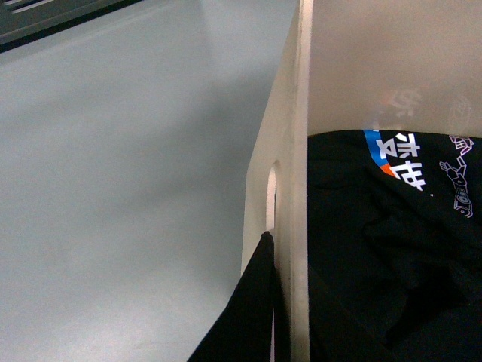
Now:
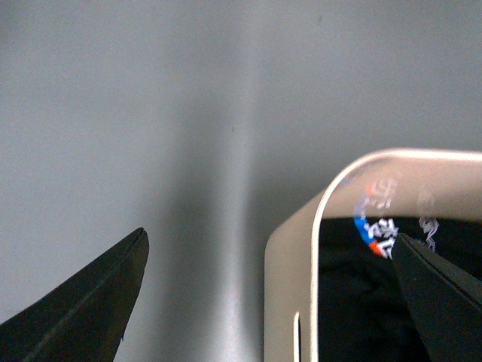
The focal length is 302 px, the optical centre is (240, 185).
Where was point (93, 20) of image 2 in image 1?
out of view
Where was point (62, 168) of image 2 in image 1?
[36, 98]
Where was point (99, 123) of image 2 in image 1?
[73, 45]
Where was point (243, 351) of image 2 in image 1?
hidden
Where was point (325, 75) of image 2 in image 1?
out of view
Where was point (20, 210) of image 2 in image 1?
out of view
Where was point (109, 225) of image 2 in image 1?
[94, 159]
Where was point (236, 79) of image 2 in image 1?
out of view
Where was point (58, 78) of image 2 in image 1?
out of view
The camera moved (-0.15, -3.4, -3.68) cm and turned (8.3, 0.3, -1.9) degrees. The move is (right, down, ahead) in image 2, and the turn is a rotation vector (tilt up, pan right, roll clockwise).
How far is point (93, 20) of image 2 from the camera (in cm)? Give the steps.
In image 1: out of view, so can't triangulate
Depth by eye ≈ 45.7 cm
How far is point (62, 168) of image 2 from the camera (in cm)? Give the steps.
In image 1: (36, 98)
Lens distortion: small
Without the rotation = (36, 98) rotated by (-8.3, -0.3, 1.9) degrees = (42, 137)
Disparity in y = 137 - 168 = -31 px
Pixels from centre = 137 - 185 = -48 px
Depth = (focal length × move down - pixels from centre × move ahead) / disparity = (302 × (-3.4) - (-48) × (-3.68)) / (-31) = (-1026.8 - 176.64) / (-31) = -1203.44 / (-31) = 38.8 cm
